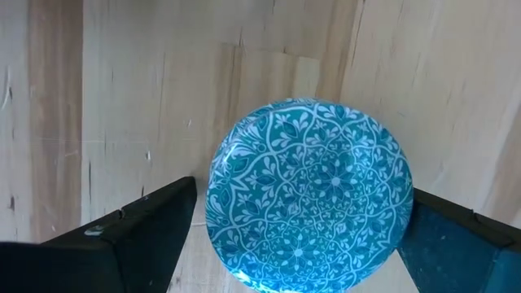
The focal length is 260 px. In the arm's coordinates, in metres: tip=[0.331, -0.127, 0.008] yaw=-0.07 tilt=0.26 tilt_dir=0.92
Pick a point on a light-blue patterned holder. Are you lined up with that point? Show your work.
Light-blue patterned holder: at (310, 195)
Where the gripper would land: (286, 195)
Gap right in the image ~ -0.001 m
Gap up in the image ~ 0.009 m
Image right, in the arm's axes = (cos(yaw), sin(yaw)) = (cos(-0.07), sin(-0.07)) = (0.998, -0.070)
Image up, in the arm's axes = (-sin(yaw), cos(yaw)) = (0.070, 0.998)
Move = gap right * image right + gap up * image up = -0.001 * (0.998, -0.070) + 0.009 * (0.070, 0.998) = (0.000, 0.009) m
Goal = tip + move = (0.331, -0.127) + (0.000, 0.009) = (0.331, -0.118) m
Distance to move = sqrt(0.000**2 + 0.009**2) = 0.009 m
Lined up (within 0.02 m)? 0.009 < 0.02, so yes
